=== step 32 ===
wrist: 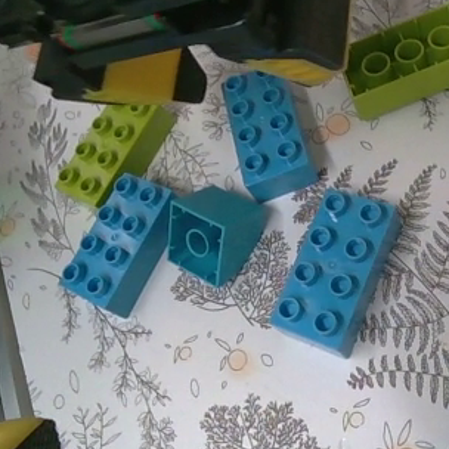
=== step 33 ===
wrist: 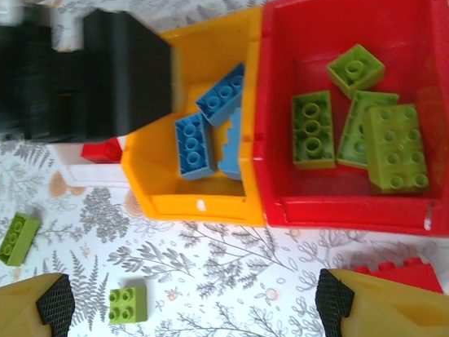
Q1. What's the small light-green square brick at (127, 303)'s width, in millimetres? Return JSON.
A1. {"result_mm": 37}

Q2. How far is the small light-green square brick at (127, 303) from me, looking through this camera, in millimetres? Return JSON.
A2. {"result_mm": 304}

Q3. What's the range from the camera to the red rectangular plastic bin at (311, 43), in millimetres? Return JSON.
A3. {"result_mm": 286}

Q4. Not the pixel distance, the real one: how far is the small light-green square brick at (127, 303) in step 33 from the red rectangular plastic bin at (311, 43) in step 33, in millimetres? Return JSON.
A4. {"result_mm": 297}

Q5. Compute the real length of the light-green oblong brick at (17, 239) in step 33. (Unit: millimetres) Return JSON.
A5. {"result_mm": 67}

